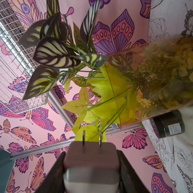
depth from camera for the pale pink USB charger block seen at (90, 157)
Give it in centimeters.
approximately 7.5 cm
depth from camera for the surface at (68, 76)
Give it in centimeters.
approximately 20.2 cm
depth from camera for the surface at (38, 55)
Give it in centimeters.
approximately 11.8 cm
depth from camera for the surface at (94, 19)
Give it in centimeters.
approximately 15.4 cm
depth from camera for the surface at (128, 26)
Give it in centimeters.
approximately 34.7 cm
